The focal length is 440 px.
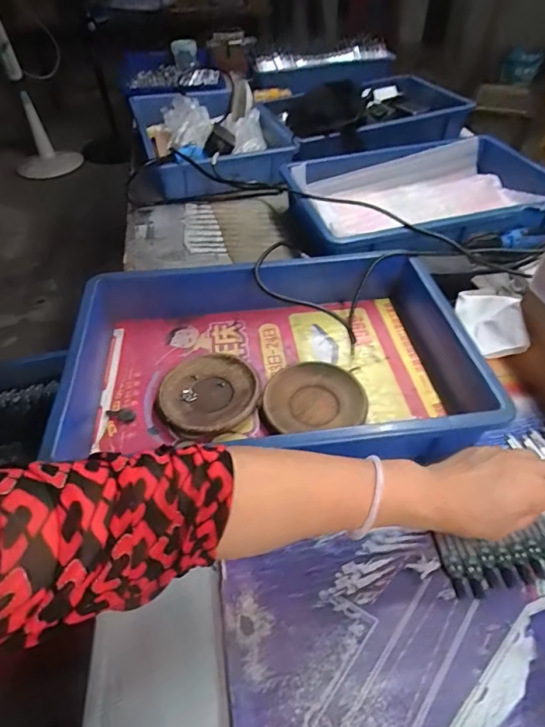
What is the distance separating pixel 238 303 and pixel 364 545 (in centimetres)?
34.5

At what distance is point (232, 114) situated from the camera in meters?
1.055

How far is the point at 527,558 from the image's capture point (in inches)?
15.36

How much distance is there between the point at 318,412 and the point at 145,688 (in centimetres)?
28.5

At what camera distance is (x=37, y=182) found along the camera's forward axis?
2.049 m

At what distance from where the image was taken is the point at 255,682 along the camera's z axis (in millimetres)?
337

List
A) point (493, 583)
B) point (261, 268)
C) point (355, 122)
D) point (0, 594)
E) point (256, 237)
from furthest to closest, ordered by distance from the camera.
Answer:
point (355, 122) → point (256, 237) → point (261, 268) → point (493, 583) → point (0, 594)

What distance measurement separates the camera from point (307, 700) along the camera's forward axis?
331mm

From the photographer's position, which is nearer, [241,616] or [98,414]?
[241,616]

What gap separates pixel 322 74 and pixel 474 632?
4.645 ft

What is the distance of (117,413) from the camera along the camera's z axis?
0.497m

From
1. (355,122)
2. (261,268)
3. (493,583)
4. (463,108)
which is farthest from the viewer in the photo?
(463,108)

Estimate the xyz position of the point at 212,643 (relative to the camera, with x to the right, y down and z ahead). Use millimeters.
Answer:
(-48, 220, 354)

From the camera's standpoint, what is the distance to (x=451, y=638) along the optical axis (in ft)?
1.170

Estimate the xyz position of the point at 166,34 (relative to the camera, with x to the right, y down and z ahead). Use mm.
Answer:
(-542, -1675, 2167)

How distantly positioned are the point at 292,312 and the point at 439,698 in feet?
1.420

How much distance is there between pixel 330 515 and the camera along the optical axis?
0.325 metres

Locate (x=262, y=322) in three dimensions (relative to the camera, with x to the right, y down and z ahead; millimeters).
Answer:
(-13, -56, 600)

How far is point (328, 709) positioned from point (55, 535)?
24.6cm

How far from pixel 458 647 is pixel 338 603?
3.77 inches

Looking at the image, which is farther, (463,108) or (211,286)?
(463,108)

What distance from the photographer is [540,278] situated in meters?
0.468

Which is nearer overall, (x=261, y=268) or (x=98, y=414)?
(x=98, y=414)
